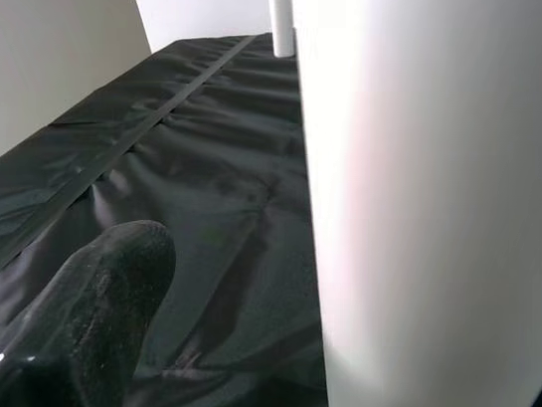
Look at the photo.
The distance between the lens and the spot at (488, 65) is 48 millimetres.
The z-distance from the camera to the spot at (438, 232) is 60 millimetres.
Going straight from the spot at (453, 148) to the spot at (434, 87) covers 9 millimetres.
The scene depth at the spot at (434, 87) is 51 millimetres.
The distance from the camera to the spot at (395, 368) comes out to 72 millimetres.
Between the spot at (180, 395) and the spot at (487, 215), the one closer to the camera is the spot at (487, 215).
The camera sees the spot at (453, 148) at a depth of 54 millimetres.
A string stretched from the spot at (395, 368) to the spot at (180, 395) would measure 122 millimetres.
